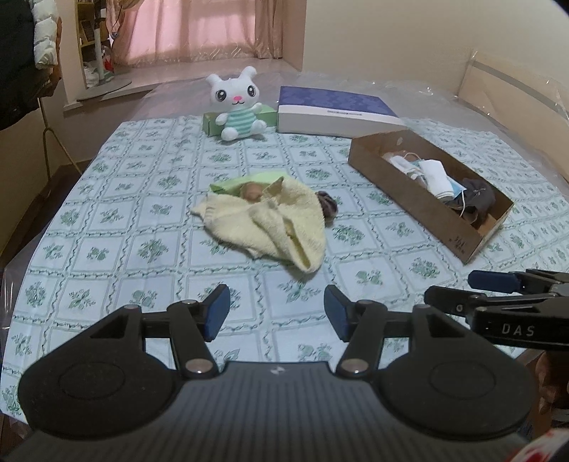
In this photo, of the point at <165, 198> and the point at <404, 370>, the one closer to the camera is the point at <404, 370>.
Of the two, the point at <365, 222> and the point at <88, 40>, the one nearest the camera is the point at <365, 222>.
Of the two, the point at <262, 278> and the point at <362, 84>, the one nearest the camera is the point at <262, 278>.
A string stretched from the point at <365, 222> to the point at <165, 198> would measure 35.2cm.
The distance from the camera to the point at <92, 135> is 127.7cm.
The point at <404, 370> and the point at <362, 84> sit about 142.7cm from each other.
